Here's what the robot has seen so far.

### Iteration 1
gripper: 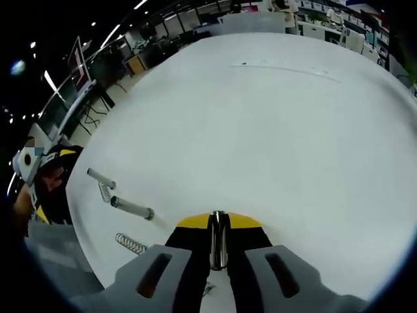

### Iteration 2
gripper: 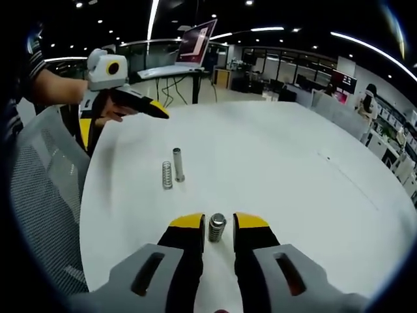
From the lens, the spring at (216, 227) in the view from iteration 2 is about 0.115 meters away.
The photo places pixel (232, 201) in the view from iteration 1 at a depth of 0.138 meters.
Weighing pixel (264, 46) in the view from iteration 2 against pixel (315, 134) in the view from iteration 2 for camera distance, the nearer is pixel (315, 134) in the view from iteration 2.
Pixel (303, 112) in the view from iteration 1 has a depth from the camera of 0.174 meters.
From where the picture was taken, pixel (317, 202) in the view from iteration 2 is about 0.191 meters away.
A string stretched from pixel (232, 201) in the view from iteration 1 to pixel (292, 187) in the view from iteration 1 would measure 0.067 meters.
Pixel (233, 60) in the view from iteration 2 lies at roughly 4.328 meters from the camera.
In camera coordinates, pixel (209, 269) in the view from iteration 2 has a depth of 0.114 meters.
